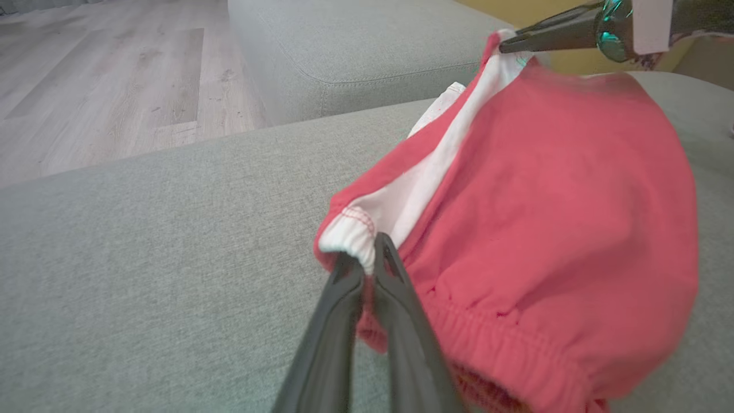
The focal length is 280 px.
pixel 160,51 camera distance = 139.1 centimeters
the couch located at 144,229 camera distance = 16.6 centimeters
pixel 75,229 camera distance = 16.9 centimeters
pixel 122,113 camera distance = 97.4 centimeters
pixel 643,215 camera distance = 14.7 centimeters
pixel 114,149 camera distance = 83.3 centimeters
